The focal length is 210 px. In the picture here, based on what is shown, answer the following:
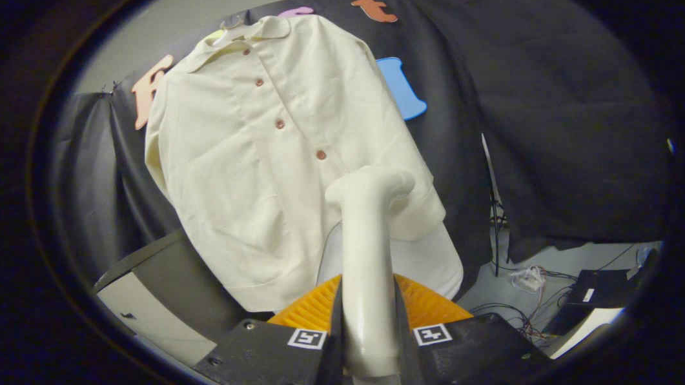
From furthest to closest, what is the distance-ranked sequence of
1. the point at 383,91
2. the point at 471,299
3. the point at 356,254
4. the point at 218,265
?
the point at 471,299
the point at 383,91
the point at 218,265
the point at 356,254

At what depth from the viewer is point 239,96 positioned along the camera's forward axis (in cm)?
28.0

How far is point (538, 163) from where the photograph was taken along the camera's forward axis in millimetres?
605

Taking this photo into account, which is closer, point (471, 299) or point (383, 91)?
point (383, 91)

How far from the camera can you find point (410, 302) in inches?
3.89

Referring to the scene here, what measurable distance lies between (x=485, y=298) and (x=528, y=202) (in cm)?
74.0

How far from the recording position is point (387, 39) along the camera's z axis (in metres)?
0.656

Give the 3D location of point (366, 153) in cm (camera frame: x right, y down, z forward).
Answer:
(3.5, -6.8, 31.1)

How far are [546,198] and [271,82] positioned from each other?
1.185 meters

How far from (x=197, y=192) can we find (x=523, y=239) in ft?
4.839

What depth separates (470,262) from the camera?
0.928 meters

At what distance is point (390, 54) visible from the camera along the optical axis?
66.5 centimetres

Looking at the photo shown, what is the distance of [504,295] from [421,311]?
1.406m

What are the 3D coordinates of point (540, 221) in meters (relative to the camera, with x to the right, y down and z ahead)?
(1.040, 0.194, 0.748)

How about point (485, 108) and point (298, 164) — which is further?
point (485, 108)

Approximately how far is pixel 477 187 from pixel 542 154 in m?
0.358

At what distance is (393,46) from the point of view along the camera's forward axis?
663 mm

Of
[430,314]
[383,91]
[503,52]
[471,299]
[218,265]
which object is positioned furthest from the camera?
[471,299]

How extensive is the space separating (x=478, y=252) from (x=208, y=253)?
117.3 centimetres

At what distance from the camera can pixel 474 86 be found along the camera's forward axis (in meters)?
0.663

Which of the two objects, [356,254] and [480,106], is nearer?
[356,254]

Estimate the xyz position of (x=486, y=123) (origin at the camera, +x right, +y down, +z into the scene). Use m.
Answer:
(0.623, -0.351, 0.724)

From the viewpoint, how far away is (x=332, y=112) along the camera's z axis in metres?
0.309
